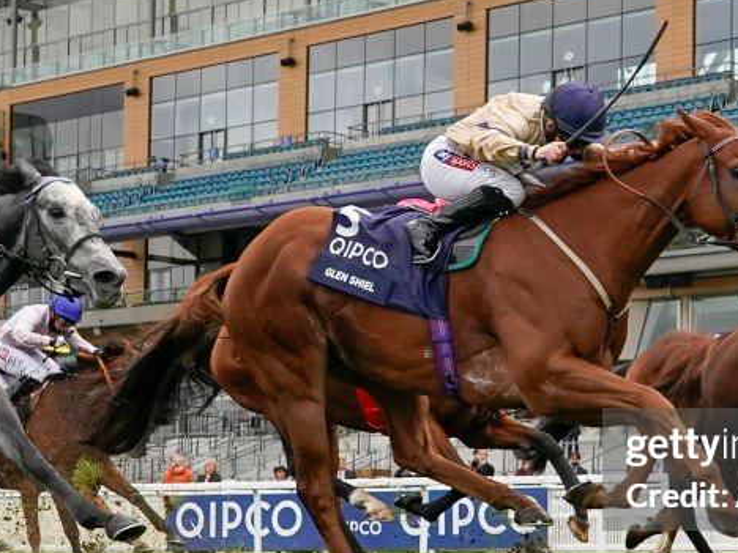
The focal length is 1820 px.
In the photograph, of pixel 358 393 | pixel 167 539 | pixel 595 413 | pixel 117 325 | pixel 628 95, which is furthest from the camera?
pixel 117 325

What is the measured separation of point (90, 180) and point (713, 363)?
49.5 meters

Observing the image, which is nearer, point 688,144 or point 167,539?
point 688,144

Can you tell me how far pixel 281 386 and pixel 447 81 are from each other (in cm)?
4353

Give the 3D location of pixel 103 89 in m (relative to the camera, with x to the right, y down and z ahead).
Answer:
(-9.13, -6.45, 63.05)

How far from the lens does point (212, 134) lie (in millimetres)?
60086

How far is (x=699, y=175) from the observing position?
31.8 feet

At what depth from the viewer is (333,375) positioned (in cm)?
1087

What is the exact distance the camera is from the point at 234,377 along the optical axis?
12.4 meters

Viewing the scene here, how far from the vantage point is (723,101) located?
45175 mm

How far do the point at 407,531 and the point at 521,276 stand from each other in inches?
348

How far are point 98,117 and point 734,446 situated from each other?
2063 inches

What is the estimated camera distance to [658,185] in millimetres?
9667

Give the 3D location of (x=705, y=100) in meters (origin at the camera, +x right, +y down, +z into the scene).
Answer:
(8.52, -4.47, 45.78)

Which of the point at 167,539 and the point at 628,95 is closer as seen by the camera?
the point at 167,539

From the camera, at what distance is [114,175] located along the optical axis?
61.8 meters

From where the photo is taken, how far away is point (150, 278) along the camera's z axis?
5985 cm

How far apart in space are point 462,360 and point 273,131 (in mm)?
48881

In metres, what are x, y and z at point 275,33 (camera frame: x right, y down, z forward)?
(-2.98, -7.73, 58.11)

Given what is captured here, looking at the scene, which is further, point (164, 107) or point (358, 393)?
point (164, 107)

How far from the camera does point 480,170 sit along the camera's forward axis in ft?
33.2

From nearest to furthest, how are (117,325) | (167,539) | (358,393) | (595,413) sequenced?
(595,413) < (358,393) < (167,539) < (117,325)

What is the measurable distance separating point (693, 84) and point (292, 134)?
15.3 metres
